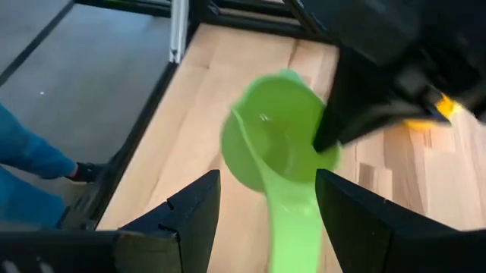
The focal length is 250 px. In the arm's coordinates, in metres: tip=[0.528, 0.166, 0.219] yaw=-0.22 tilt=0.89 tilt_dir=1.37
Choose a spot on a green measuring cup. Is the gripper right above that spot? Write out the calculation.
Green measuring cup: pixel (272, 159)
Going straight down, the gripper lands at: (268, 195)
Offset right in the picture ~ 0.006 m
Offset up in the picture ~ 0.040 m
Picture right, in the arm's axes = (cos(yaw), sin(yaw)) = (cos(-0.22), sin(-0.22)) = (0.976, -0.218)
Picture up, in the arm's axes = (-sin(yaw), cos(yaw)) = (0.218, 0.976)
Move = offset right * picture right + offset up * picture up = 0.006 * (0.976, -0.218) + 0.040 * (0.218, 0.976) = (0.015, 0.038) m
New position = tip + move = (0.528, 0.166) + (0.015, 0.038) = (0.543, 0.204) m
Distance to move = sqrt(0.015**2 + 0.038**2) = 0.041 m
Lined up (within 0.02 m)? 0.041 >= 0.02, so no
